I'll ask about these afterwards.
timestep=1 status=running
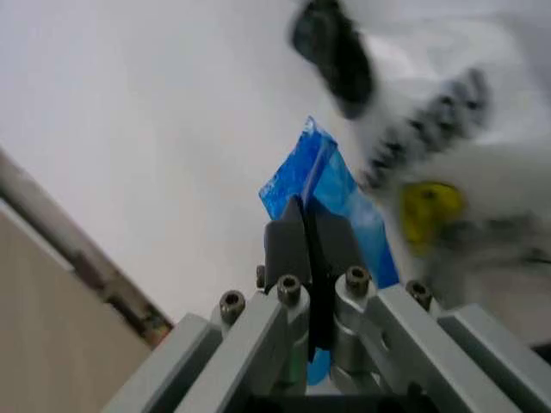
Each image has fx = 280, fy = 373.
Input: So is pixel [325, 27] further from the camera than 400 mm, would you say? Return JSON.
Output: {"value": false}
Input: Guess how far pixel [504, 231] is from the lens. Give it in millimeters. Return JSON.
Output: {"value_mm": 358}
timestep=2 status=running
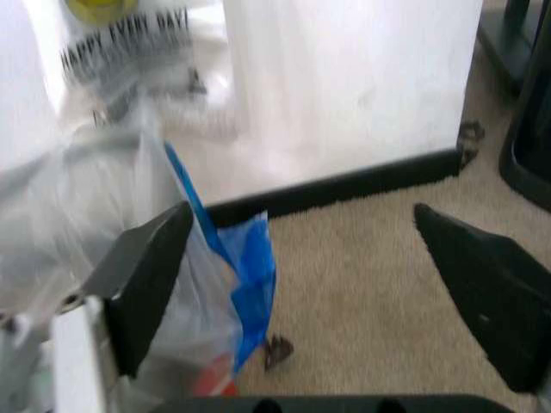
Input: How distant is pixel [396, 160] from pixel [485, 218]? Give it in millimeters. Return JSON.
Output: {"value_mm": 162}
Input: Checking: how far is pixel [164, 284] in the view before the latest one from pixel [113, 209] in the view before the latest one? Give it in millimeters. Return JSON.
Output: {"value_mm": 205}
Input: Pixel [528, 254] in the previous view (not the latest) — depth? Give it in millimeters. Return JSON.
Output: {"value_mm": 362}
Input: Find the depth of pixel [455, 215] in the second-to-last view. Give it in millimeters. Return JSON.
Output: {"value_mm": 377}
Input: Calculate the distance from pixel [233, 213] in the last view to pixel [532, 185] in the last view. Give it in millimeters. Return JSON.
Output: {"value_mm": 519}
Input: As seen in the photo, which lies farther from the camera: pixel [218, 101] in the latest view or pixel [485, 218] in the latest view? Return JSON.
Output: {"value": "pixel [485, 218] in the latest view"}
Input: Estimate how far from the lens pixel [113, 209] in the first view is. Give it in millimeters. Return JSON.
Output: {"value_mm": 707}
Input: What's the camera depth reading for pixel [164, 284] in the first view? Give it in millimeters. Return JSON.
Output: {"value_mm": 792}
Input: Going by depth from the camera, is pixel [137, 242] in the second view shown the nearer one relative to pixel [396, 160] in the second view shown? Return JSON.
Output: {"value": true}
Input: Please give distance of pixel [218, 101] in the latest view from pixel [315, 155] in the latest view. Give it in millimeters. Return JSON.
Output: {"value_mm": 196}
